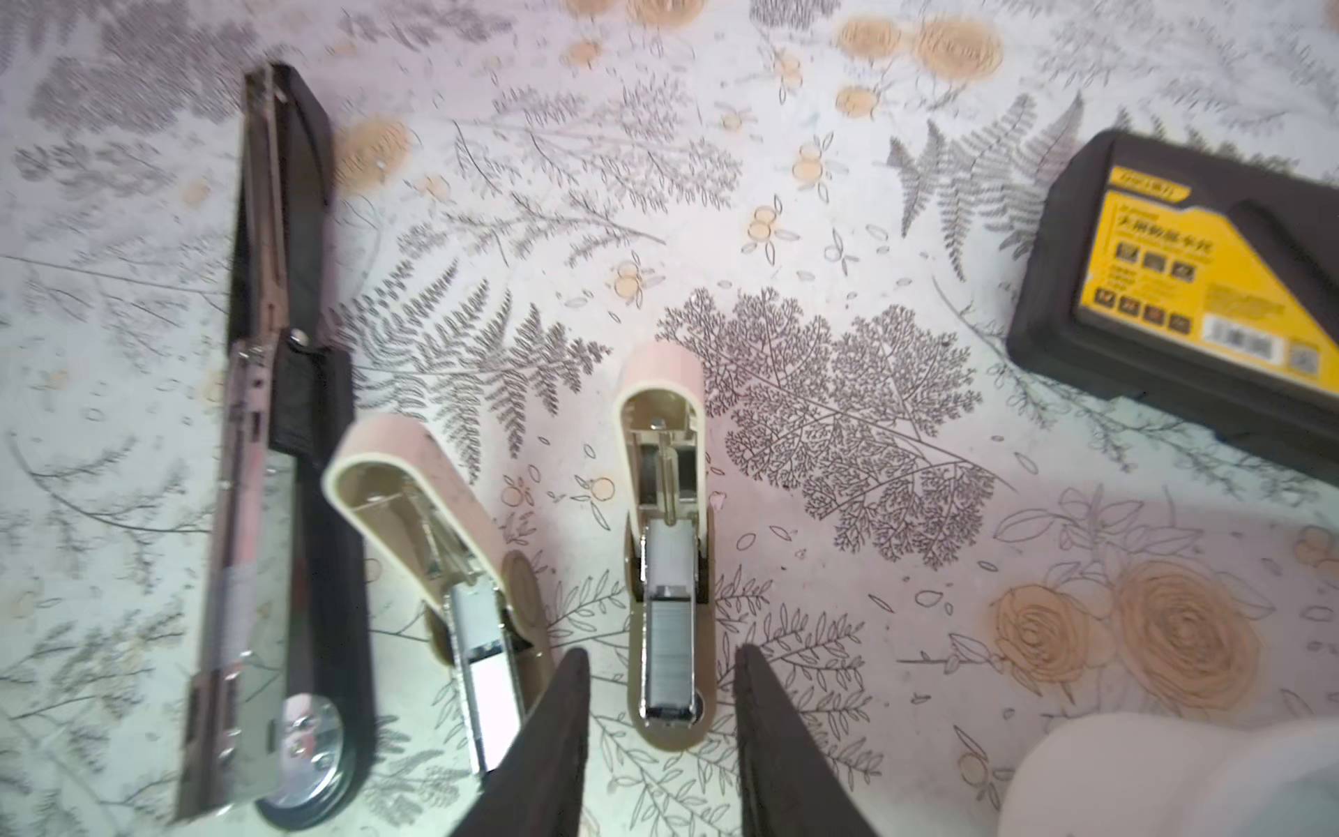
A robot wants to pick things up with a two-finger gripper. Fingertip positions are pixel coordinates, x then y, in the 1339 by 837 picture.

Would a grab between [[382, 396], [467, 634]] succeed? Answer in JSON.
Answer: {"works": true}

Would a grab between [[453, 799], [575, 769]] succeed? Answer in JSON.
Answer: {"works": false, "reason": "slips"}

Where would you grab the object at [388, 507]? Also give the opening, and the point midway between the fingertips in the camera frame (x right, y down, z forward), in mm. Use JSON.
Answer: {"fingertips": [[351, 565], [513, 517]], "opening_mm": 47, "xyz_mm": [-64, 35, 131]}

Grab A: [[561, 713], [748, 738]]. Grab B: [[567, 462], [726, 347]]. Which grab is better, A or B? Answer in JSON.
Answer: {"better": "B", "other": "off_balance"}

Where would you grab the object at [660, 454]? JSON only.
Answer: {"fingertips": [[597, 448], [736, 461]]}

